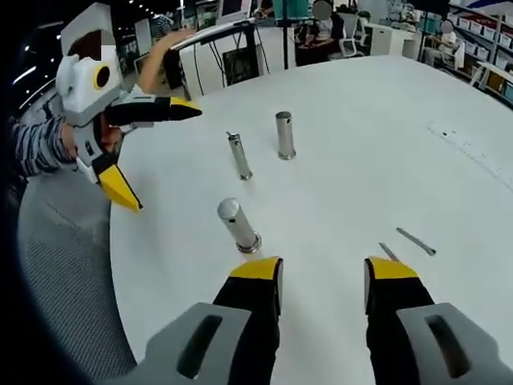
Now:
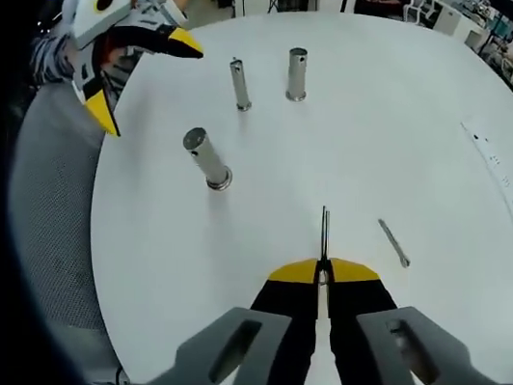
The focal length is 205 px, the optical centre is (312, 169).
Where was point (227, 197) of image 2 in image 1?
[263, 256]
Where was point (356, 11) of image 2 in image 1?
[298, 62]
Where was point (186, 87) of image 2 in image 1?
[182, 170]
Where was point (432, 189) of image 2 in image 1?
[427, 190]
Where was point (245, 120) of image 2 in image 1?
[251, 187]
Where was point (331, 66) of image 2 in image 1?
[305, 120]
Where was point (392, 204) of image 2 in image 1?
[401, 213]
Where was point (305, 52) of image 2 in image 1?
[289, 114]
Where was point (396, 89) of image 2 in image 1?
[365, 122]
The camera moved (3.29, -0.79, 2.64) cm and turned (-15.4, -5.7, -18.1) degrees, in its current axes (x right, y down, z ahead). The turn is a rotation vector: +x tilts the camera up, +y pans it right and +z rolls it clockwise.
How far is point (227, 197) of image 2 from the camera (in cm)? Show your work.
Match in image 1: (263, 256)
Lens distortion: too large to triangulate
Estimated depth ≈ 17.4 cm
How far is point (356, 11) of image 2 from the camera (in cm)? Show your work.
Match in image 1: (298, 62)
Lens distortion: too large to triangulate
Estimated depth ≈ 161.3 cm
